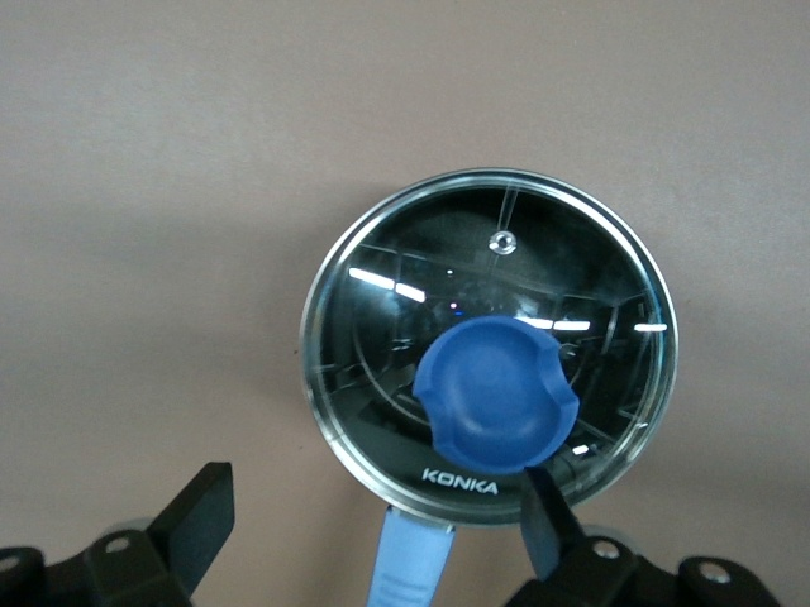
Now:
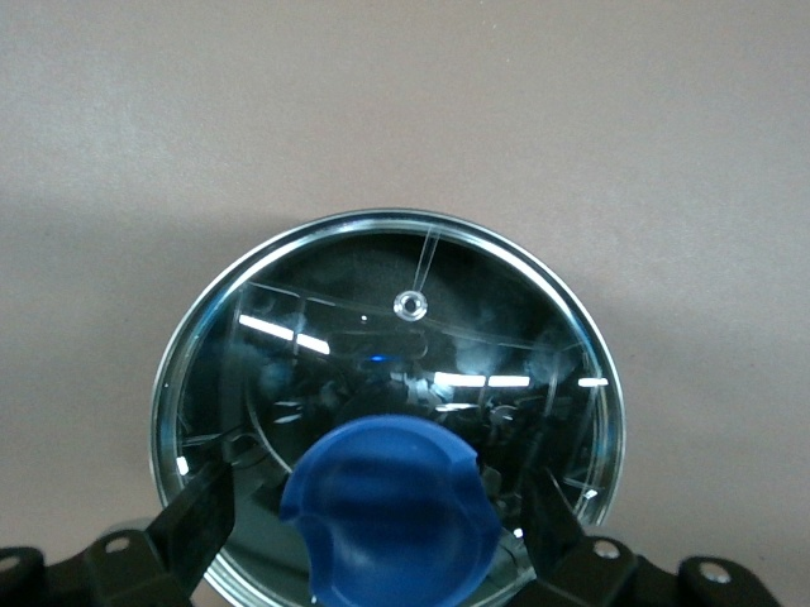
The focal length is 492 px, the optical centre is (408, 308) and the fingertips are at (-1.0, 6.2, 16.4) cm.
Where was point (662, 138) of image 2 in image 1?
[717, 104]
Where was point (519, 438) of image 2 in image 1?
[580, 372]
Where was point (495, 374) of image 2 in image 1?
[560, 319]
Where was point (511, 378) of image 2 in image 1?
[574, 323]
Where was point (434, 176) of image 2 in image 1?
[510, 146]
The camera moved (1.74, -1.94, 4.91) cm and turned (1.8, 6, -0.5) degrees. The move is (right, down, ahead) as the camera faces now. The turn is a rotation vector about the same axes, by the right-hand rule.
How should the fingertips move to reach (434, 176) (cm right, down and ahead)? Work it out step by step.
Same point in image 1: (510, 146)
Lens distortion: small
Corrected for the turn = (510, 146) rotated by (-1.8, -6, 0.5) degrees = (458, 166)
Shift in x = 458 - 434 = 24 px
Pixels from centre = 458 - 408 = 50 px
Depth = (focal length * move right - pixels from centre * move ahead) / shift = (492 * 1.74 - 50 * 4.91) / 24 = (856.08 - 245.5) / 24 = 610.58 / 24 = 25.4 cm
Right of the camera = (x - centre x) * depth / focal length = (434 - 408) * 25.4 / 492 = 1.3 cm
Down from the camera = (y - centre y) * depth / focal length = (176 - 308) * 25.4 / 492 = -6.8 cm
Offset = (right, down, depth) - fingertips = (1.3, -6.8, 25.4) - (-1.0, 6.2, 16.4) = (2.3, -13.0, 9.0) cm
Is that point where the fingertips would close? no
